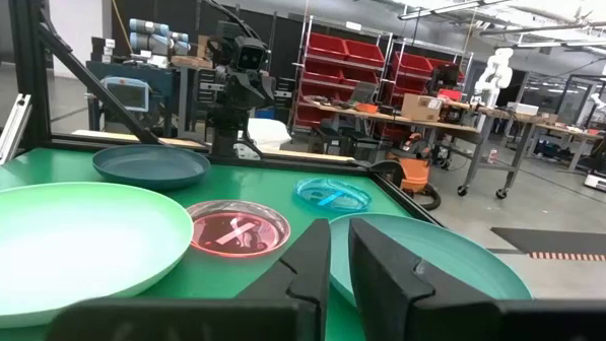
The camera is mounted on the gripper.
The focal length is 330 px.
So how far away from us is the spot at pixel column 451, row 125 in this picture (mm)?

Maybe 3357mm.

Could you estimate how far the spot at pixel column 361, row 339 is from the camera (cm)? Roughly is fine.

Maybe 30cm.

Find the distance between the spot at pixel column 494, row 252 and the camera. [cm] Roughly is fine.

Roughly 241cm.

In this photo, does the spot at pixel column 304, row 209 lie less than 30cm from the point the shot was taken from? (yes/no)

no

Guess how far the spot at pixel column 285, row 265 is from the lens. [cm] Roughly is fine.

Close to 7cm.

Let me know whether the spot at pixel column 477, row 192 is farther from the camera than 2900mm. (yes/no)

yes

